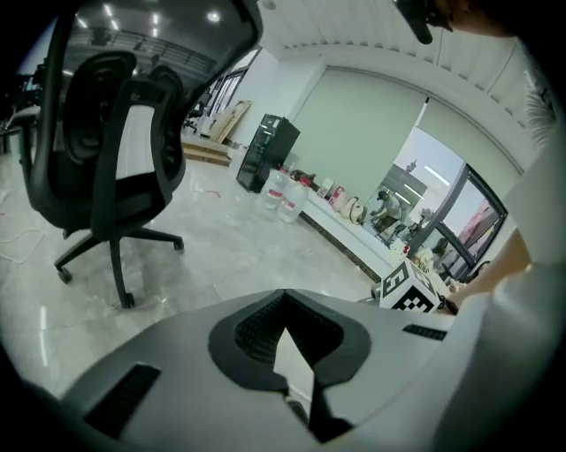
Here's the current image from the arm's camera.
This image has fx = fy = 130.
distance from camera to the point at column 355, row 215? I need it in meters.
about 1.572 m

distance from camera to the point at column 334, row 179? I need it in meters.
about 1.790 m

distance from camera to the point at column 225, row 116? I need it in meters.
about 2.469 m

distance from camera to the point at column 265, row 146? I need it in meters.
about 1.513 m

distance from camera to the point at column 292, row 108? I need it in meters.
about 1.812 m

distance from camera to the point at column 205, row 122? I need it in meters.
about 2.513 m

